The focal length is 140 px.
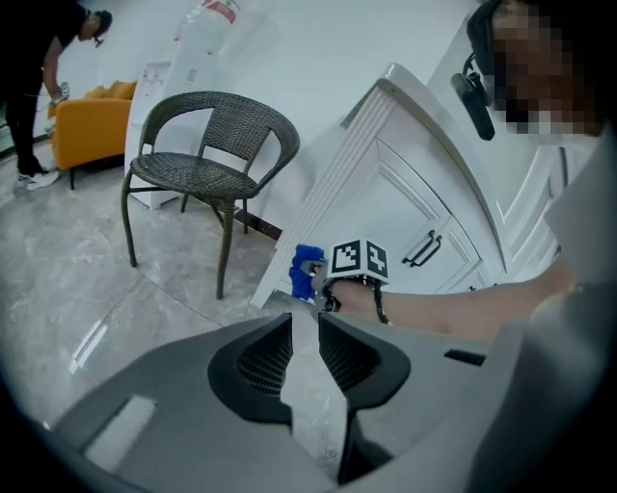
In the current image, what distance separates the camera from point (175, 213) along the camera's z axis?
68.7cm

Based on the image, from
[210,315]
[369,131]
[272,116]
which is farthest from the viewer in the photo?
[272,116]

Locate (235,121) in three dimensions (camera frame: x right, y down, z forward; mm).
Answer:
(-325, -548, 499)

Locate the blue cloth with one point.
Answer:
[303,284]

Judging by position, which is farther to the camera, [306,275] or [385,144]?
[306,275]

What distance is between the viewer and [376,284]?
205mm

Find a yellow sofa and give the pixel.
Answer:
(91, 119)

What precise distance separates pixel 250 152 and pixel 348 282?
2.207ft

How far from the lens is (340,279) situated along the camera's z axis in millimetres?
227

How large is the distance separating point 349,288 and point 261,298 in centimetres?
40.6

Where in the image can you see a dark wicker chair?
(208, 169)

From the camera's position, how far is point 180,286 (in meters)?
0.443

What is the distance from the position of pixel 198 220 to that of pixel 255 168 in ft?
1.541

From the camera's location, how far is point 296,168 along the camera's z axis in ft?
2.410

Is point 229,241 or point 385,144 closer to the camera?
point 385,144

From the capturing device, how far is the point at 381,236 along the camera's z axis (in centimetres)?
34.6

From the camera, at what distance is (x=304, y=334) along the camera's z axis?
1.795 feet

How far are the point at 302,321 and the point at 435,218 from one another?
0.616 meters

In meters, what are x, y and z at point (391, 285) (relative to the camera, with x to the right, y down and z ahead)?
(0.281, 0.142, 0.438)

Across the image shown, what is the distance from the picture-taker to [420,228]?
323 mm
